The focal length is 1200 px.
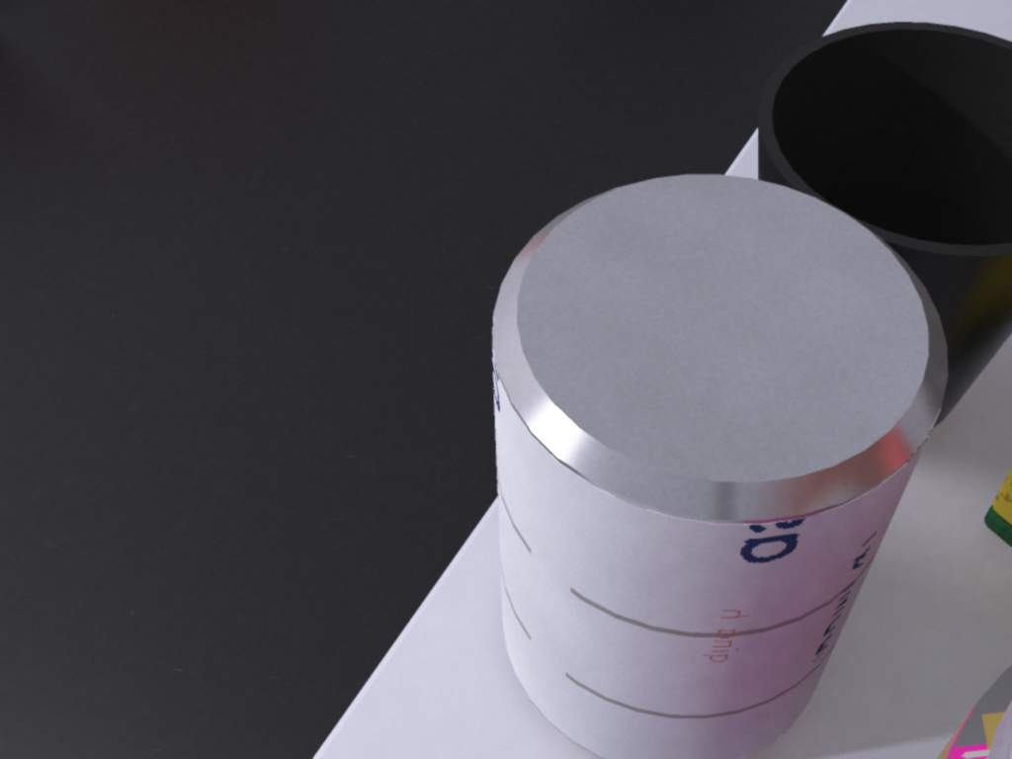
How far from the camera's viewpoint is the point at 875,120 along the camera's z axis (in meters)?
0.304

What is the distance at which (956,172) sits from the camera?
307 mm

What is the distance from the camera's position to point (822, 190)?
0.315 metres

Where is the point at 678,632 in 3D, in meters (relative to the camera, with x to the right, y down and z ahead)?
(0.029, 0.043, 0.203)

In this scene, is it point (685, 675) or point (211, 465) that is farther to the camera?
point (211, 465)

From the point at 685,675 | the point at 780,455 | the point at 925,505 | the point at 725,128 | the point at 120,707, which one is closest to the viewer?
the point at 780,455

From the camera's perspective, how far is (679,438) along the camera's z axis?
17.9 cm

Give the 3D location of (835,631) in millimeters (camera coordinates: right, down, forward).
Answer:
(63, 48, 227)

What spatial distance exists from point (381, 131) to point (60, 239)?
42.0 centimetres

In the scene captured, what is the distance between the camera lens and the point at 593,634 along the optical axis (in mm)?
216

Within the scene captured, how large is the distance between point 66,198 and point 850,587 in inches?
56.55

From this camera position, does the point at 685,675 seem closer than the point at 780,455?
No

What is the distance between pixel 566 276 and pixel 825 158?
136mm

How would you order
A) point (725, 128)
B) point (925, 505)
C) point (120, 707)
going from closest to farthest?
point (925, 505)
point (120, 707)
point (725, 128)

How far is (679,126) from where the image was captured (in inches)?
61.09

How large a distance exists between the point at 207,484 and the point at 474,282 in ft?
1.264

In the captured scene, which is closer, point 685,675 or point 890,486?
point 890,486

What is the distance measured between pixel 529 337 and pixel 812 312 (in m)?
0.046

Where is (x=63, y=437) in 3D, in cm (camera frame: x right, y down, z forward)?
(-46.4, 6.1, 125.9)

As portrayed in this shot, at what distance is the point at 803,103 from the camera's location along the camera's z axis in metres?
0.290

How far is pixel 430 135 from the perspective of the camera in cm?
154.9

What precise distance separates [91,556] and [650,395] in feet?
3.567

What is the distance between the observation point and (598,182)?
1489 millimetres
